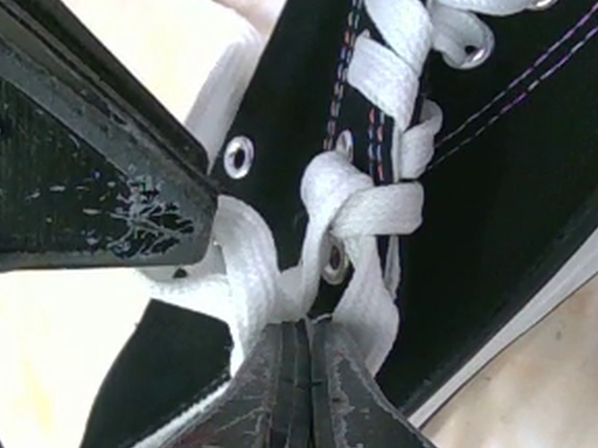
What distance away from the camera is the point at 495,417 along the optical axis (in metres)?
0.186

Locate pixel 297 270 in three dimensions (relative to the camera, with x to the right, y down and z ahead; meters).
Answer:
(0.000, 0.008, 0.146)

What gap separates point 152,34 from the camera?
9.94 inches

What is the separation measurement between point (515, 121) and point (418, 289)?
0.036 metres

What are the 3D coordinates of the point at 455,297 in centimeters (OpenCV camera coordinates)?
(2.9, 1.3, 16.2)

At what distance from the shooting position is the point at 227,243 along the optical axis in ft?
0.468

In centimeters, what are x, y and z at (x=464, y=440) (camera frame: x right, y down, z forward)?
(3.5, 4.6, 19.1)

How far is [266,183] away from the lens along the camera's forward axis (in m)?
0.179

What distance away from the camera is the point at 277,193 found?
0.177 metres

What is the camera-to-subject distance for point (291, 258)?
0.161m

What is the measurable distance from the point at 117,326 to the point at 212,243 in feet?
0.434

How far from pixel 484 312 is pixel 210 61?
0.113 m

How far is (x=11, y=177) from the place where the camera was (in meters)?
0.115

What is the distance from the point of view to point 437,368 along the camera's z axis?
0.163m

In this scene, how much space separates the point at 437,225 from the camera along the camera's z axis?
0.165m

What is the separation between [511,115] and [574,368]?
54mm

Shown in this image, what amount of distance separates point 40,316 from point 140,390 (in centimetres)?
9.9
